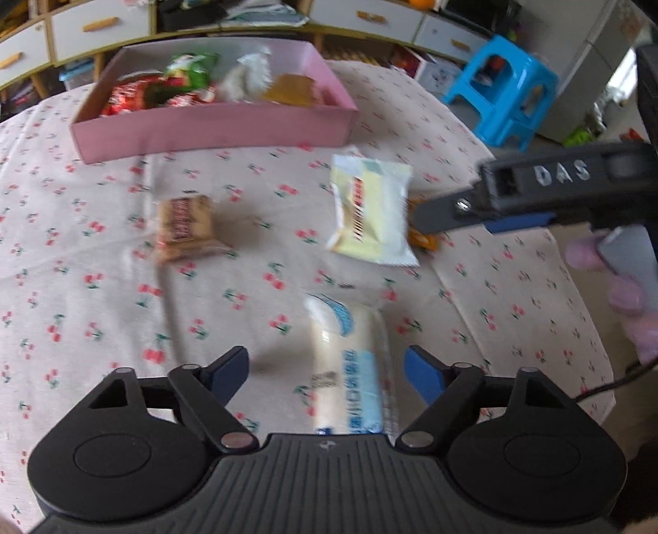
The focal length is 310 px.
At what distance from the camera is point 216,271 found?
7.10 inches

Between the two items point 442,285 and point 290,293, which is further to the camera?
point 442,285

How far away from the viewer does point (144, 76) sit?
0.685 ft

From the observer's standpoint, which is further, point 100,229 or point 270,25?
point 270,25

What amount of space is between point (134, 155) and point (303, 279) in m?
0.18

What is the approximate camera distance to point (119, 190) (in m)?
0.19

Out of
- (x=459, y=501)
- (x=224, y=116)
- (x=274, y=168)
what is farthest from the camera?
(x=274, y=168)

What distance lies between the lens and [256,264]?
0.19 meters

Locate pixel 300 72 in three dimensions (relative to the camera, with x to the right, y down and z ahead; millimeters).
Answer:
(-35, -278, 342)

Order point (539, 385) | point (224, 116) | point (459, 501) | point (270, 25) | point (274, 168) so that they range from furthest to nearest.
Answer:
point (270, 25) > point (274, 168) > point (224, 116) > point (539, 385) > point (459, 501)

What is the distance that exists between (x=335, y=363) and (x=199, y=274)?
98 mm

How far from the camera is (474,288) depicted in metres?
0.22

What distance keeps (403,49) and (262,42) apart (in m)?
1.22

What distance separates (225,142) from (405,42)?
1198 mm

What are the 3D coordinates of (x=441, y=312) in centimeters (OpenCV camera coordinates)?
(8.1, 2.3, 20.5)

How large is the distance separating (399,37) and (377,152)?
1.10 meters

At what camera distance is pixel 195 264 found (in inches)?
7.03

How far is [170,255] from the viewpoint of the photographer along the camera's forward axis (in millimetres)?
165

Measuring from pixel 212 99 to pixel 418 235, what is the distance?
0.20 meters

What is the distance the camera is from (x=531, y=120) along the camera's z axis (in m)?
1.03

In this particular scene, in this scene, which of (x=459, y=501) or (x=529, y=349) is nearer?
(x=459, y=501)

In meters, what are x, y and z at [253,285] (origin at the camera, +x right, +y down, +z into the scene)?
(-0.044, 0.004, 0.182)

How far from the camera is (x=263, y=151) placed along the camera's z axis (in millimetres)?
245
